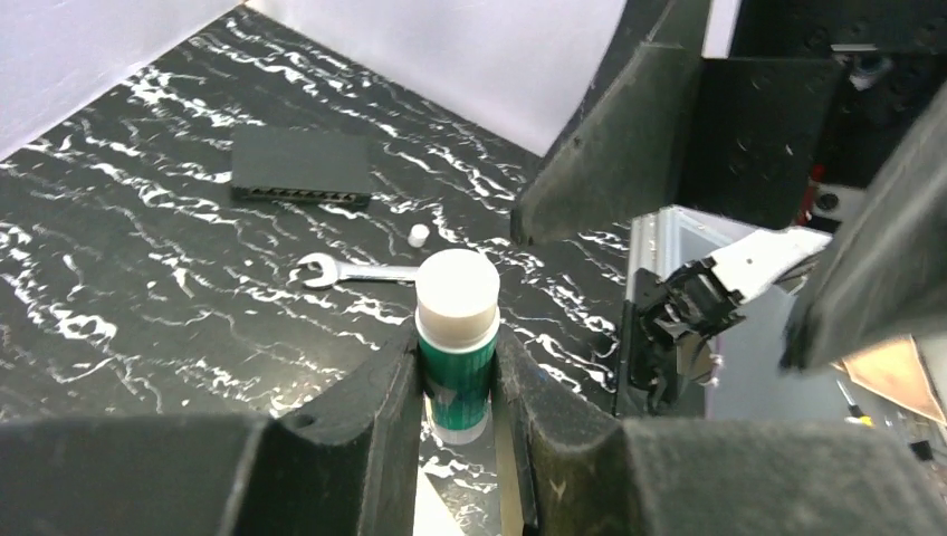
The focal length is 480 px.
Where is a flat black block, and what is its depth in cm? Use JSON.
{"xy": [302, 165], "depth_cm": 57.8}
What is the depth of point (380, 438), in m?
0.069
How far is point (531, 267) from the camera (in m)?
0.653
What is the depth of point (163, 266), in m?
0.476
